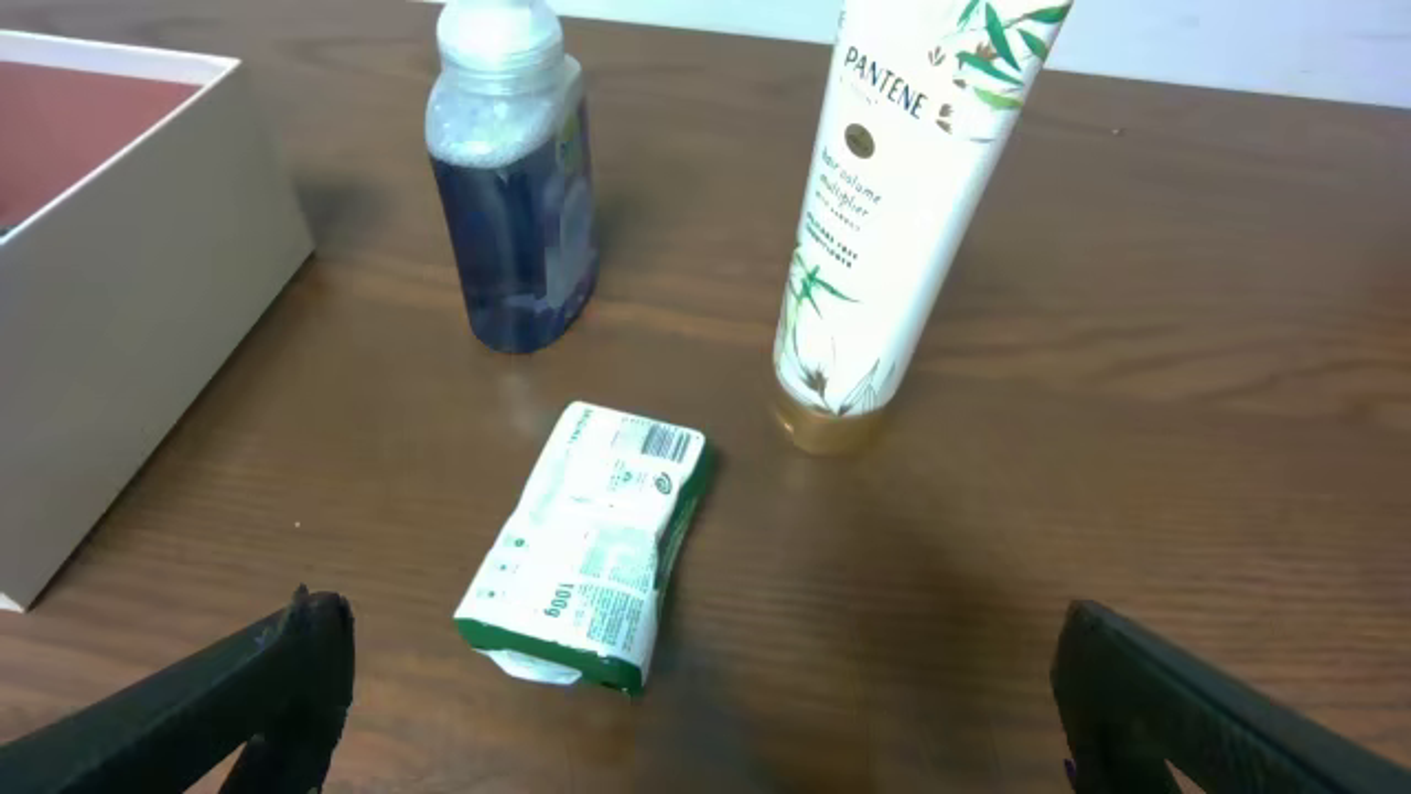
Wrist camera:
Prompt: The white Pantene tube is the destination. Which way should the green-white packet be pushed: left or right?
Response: Right

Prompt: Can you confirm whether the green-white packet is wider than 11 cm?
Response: No

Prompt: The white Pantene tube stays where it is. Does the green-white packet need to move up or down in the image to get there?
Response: Up

